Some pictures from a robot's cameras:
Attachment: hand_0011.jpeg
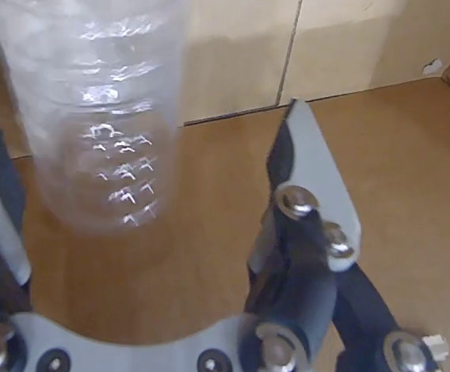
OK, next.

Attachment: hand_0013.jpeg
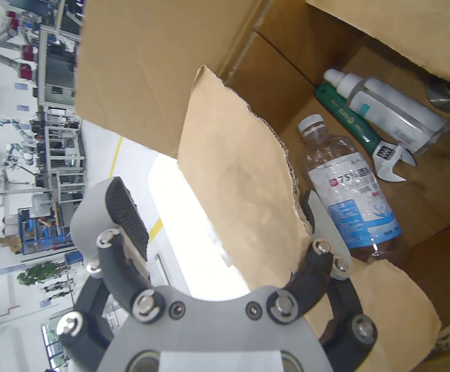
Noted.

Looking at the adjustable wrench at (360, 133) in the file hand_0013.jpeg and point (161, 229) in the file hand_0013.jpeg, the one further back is point (161, 229) in the file hand_0013.jpeg.
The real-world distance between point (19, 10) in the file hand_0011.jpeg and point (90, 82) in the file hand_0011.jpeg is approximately 33 mm.
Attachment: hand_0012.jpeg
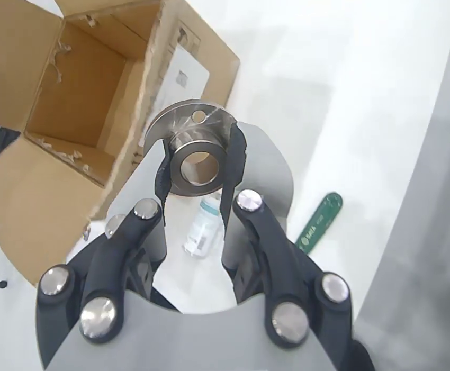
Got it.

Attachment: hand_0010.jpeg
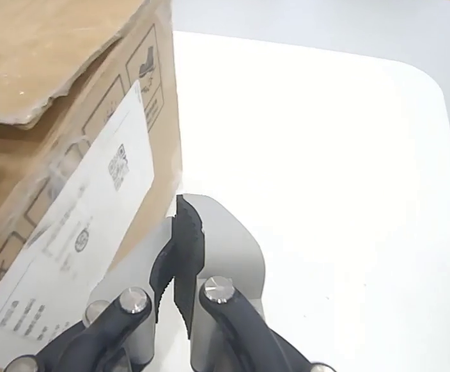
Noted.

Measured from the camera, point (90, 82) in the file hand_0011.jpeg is 119 mm away.
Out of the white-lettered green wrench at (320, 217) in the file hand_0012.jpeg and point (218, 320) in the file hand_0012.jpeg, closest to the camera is point (218, 320) in the file hand_0012.jpeg.
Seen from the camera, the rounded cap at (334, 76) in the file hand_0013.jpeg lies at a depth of 217 mm.
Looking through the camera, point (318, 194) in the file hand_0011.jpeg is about 105 mm away.
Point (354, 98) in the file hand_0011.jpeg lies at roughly 248 mm from the camera.
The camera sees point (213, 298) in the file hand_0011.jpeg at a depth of 172 mm.
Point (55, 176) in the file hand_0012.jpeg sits 305 mm from the camera.
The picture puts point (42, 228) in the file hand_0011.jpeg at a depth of 180 mm.
